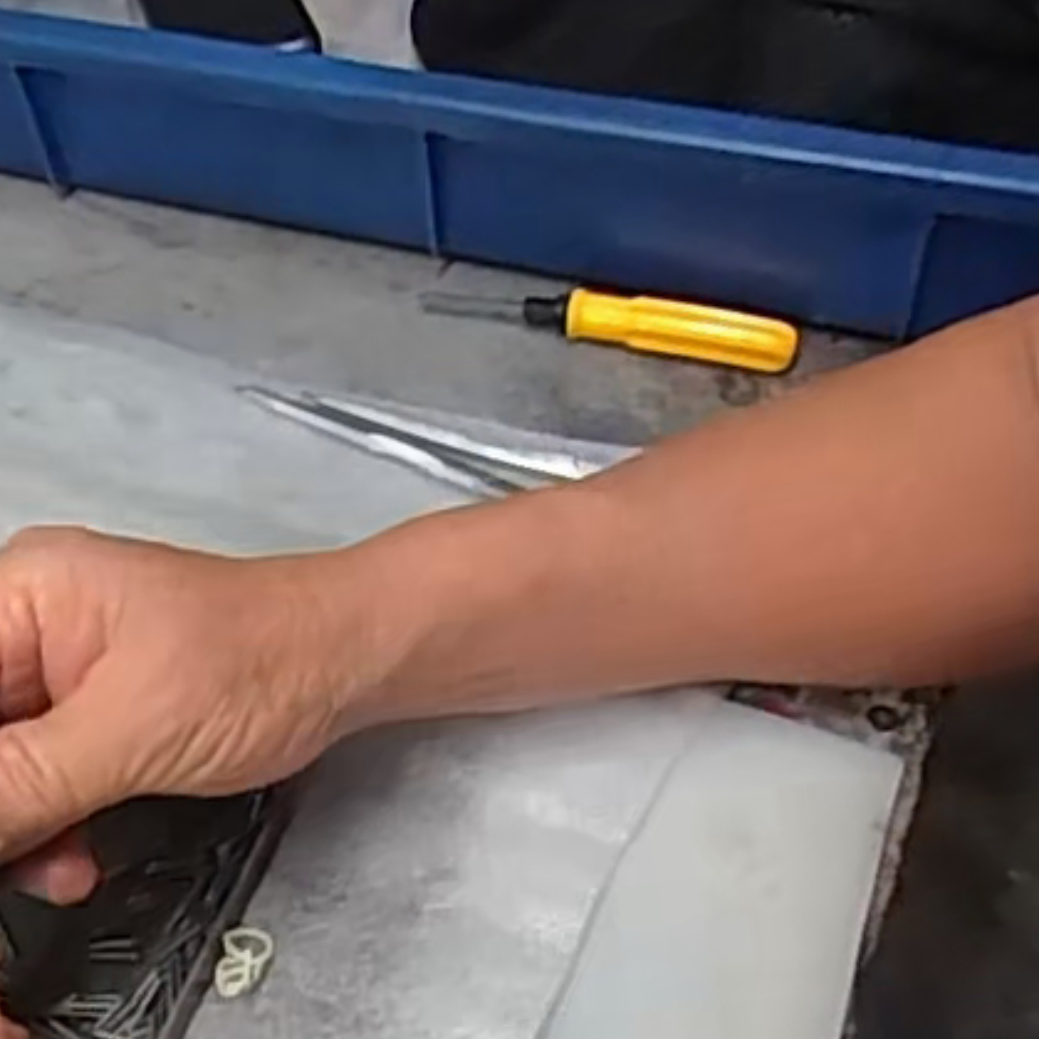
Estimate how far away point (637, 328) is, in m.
0.466
